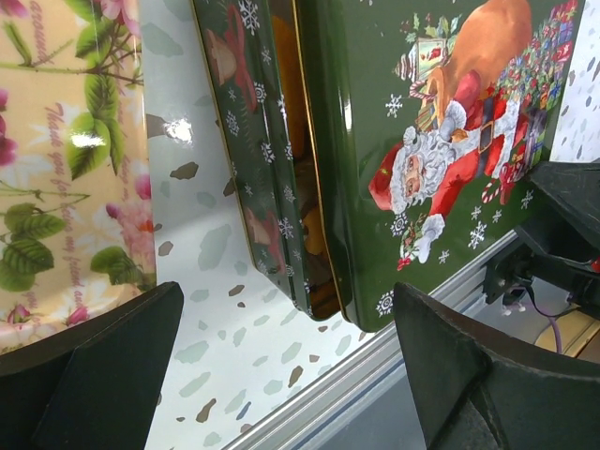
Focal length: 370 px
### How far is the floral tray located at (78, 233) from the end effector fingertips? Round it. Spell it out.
Nine centimetres

